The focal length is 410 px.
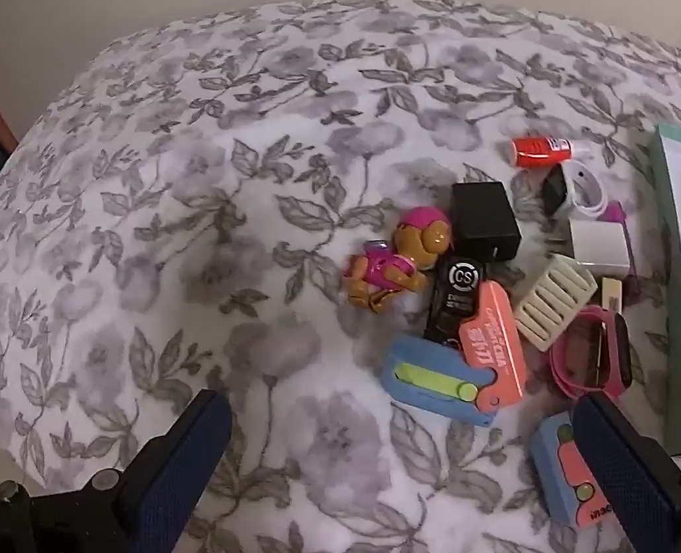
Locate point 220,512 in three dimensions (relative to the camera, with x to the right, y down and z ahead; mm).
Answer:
(-79, 144, 213)

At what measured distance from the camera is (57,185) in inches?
16.28

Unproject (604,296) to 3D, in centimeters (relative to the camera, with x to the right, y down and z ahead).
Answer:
(16.5, 1.3, 21.6)

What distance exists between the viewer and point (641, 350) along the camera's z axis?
21.1 cm

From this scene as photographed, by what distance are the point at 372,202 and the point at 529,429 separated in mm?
197

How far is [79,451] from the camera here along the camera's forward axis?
24.6cm

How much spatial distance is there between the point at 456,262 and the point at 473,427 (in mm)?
101

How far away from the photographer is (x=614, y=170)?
0.282 meters

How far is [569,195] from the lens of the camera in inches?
9.58

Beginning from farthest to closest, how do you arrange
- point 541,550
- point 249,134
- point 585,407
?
point 249,134
point 541,550
point 585,407

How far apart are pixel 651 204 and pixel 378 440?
286mm

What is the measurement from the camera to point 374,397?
0.769 feet

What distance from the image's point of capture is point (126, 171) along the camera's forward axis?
385mm

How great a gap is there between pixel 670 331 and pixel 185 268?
36.4 centimetres

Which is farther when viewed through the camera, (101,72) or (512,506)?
(101,72)

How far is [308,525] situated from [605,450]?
7.14 inches

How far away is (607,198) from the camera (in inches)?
10.63

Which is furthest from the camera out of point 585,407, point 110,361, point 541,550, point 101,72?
point 101,72

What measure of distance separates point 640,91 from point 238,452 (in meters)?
0.517

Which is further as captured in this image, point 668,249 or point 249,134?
point 249,134

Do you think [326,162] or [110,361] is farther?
[326,162]

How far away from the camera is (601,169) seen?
0.932 ft

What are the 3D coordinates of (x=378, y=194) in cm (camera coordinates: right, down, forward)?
(2.8, -6.4, 30.8)
